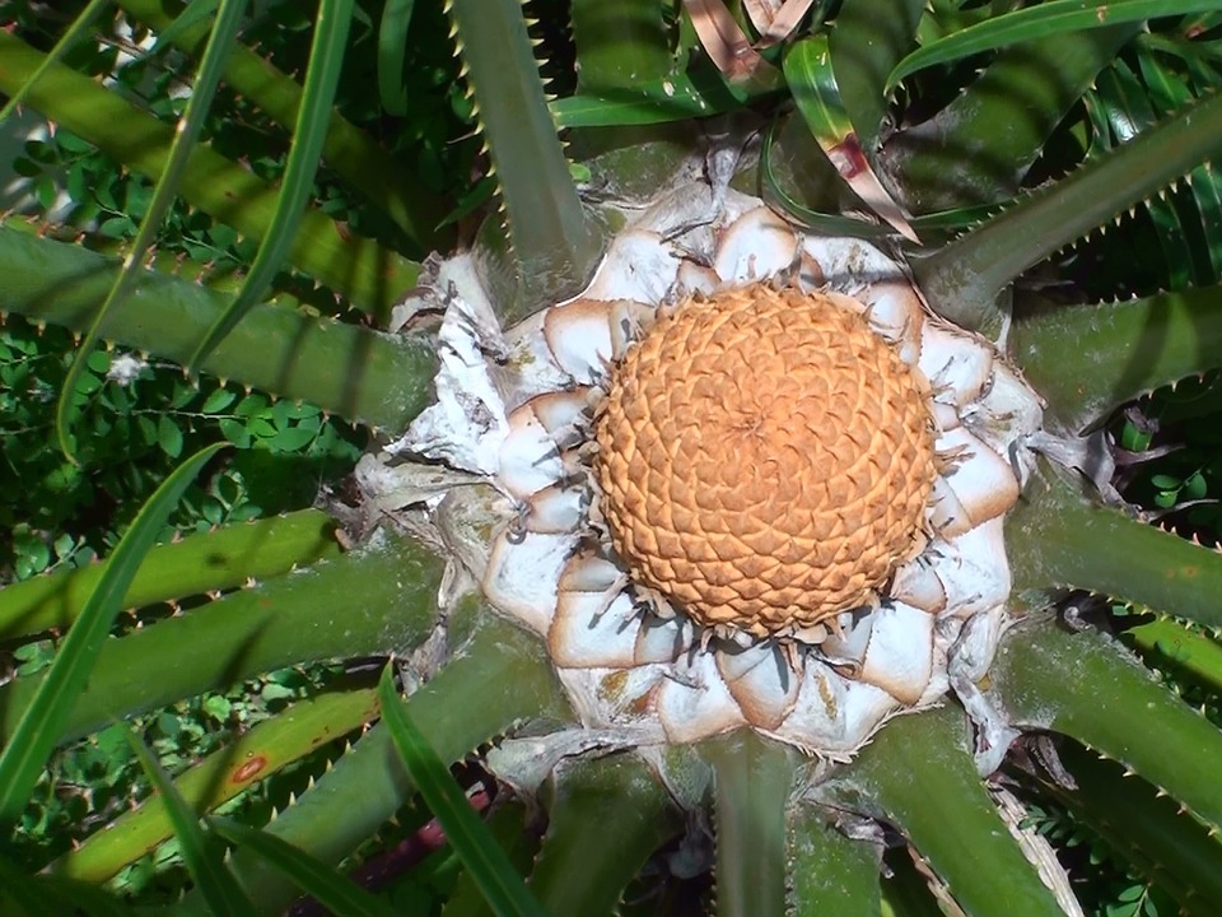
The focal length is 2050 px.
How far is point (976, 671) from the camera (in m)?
0.82
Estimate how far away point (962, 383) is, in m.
0.82
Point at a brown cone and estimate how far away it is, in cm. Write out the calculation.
Pixel: (764, 459)
Opposite edges: (728, 292), (801, 625)
Size in the image = sqrt((801 - 728)**2 + (625 - 292)**2) = 341 px
Actual size ~ 11.9 cm
Distance = focal length * actual size / size in the image = 2050 * 11.9 / 341 = 71.5 cm
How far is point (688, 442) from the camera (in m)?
0.71
